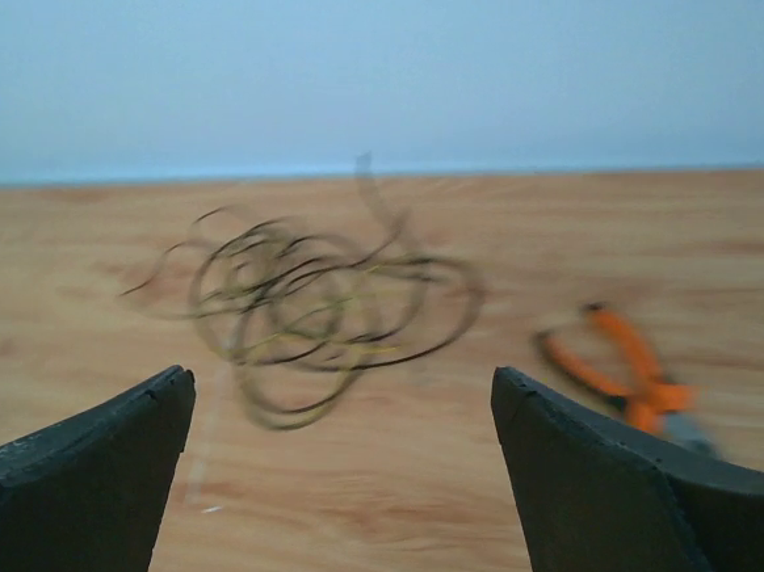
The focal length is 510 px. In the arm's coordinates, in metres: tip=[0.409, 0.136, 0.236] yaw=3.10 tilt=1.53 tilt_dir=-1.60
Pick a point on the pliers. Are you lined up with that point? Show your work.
Pliers: pixel (655, 409)
Where the gripper would land if lowered vertically: (415, 553)
Error right in the picture ≈ 0.159 m
Error up in the picture ≈ 0.070 m
Picture right, in the arm's axes = (cos(yaw), sin(yaw)) = (cos(3.10), sin(3.10)) = (-0.999, 0.042)
Picture up, in the arm's axes = (-sin(yaw), cos(yaw)) = (-0.042, -0.999)
Move = error right · picture right + error up · picture up = 0.159 · (-0.999, 0.042) + 0.070 · (-0.042, -0.999) = (-0.162, -0.063) m
Target = tip + move = (0.409, 0.136) + (-0.162, -0.063) = (0.247, 0.073) m
Length of the move = √((-0.162)² + (-0.063)²) = 0.174 m
Lined up (within 0.02 m)? 0.174 ≥ 0.02, so no
